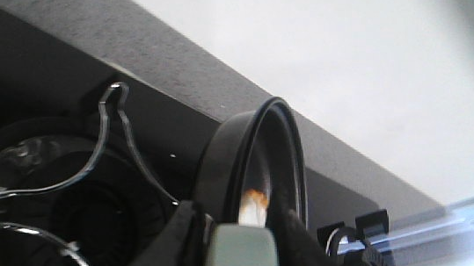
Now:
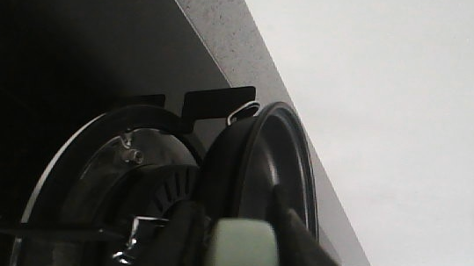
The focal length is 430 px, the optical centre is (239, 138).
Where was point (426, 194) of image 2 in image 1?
[426, 109]
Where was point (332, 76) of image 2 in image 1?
[259, 39]
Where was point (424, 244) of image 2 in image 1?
[467, 160]
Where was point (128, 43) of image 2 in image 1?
[12, 80]
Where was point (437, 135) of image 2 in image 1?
[388, 50]
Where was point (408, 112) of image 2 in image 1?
[346, 41]
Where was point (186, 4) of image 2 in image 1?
[72, 33]
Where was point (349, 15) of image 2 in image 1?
out of view
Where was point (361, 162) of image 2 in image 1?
[345, 105]
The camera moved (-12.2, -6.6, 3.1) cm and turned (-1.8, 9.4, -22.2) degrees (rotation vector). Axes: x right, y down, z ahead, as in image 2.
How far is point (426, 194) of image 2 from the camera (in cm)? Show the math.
In image 1: (426, 109)
Lens distortion: small
Corrected for the turn = (426, 109) rotated by (1.8, -9.4, 22.2) degrees = (348, 154)
Shift in x = 348 - 426 = -78 px
Pixels from centre = 348 - 239 = 109 px
Depth = (focal length * move right - pixels from centre * move ahead) / shift = (430 * (-12.2) - 109 * 3.1) / (-78) = (-5246 - 337.9) / (-78) = -5583.9 / (-78) = 71.6 cm
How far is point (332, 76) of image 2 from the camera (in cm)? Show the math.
In image 1: (259, 39)
Lens distortion: small
Corrected for the turn = (259, 39) rotated by (1.8, -9.4, 22.2) degrees = (229, 27)
Shift in x = 229 - 332 = -103 px
Pixels from centre = 229 - 239 = -10 px
Depth = (focal length * move right - pixels from centre * move ahead) / shift = (430 * (-12.2) - (-10) * 3.1) / (-103) = (-5246 - (-31)) / (-103) = -5215 / (-103) = 50.6 cm
